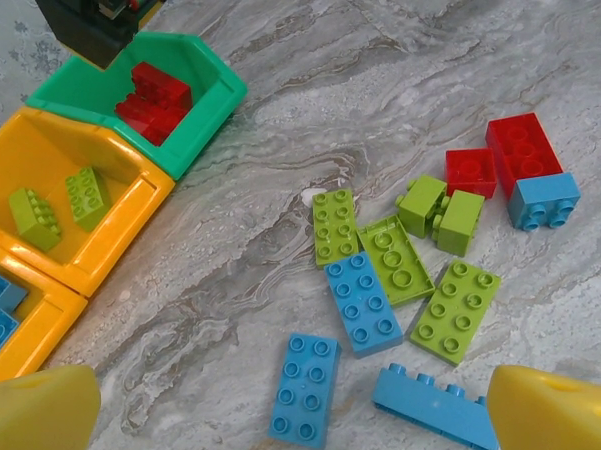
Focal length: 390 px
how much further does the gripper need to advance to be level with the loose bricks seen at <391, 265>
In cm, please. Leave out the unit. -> 16.7
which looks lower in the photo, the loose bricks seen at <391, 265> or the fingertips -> the fingertips
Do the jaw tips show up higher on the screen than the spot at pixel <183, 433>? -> yes
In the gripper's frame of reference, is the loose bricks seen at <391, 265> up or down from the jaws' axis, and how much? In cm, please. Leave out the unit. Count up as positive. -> -5.9
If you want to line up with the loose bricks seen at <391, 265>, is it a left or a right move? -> right
